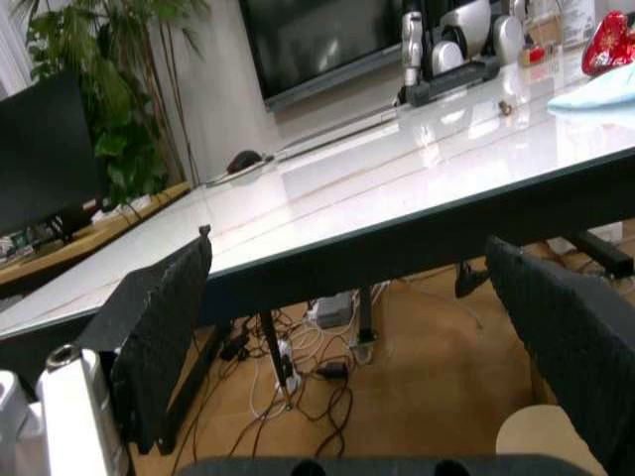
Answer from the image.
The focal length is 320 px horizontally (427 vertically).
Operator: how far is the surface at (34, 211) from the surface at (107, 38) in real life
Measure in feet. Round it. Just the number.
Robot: 5
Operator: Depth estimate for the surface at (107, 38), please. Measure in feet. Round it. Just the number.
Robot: 7
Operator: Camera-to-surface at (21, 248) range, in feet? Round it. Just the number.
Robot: 5
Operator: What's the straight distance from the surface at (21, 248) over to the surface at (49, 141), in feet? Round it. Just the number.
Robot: 2
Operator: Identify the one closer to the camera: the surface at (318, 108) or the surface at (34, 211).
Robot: surface at (34, 211)
